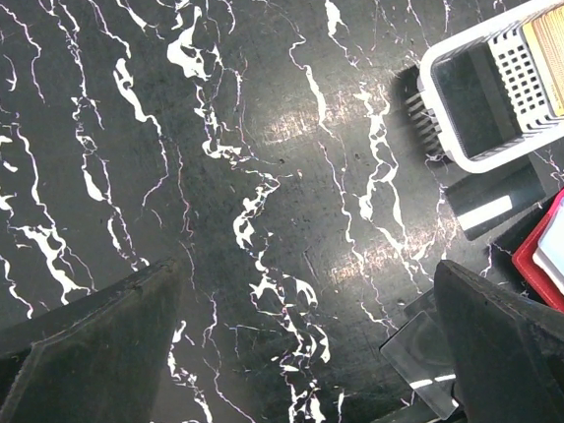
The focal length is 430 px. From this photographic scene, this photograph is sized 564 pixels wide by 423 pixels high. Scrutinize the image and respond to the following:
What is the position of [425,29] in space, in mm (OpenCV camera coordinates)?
(124, -158, 359)

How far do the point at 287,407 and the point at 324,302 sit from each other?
0.10 metres

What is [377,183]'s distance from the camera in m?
0.36

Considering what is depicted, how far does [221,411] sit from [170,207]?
18.3 centimetres

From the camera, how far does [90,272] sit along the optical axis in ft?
1.18

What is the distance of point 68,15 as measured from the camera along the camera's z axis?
34.8 cm

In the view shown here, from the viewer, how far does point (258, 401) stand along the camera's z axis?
1.222 ft

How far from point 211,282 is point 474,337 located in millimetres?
280

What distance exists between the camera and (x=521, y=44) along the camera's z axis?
359mm

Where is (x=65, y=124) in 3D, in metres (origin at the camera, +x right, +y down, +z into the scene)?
(-0.173, -0.070, 0.353)

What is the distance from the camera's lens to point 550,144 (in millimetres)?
369

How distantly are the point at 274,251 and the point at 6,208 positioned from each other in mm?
217

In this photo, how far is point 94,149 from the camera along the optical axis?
35.5cm

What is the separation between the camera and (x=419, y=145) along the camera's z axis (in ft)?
1.20

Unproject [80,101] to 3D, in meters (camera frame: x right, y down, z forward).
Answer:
(-0.161, -0.088, 0.352)

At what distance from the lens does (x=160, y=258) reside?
36.2 cm

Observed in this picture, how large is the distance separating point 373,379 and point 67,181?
310 mm

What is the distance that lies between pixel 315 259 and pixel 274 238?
40 mm
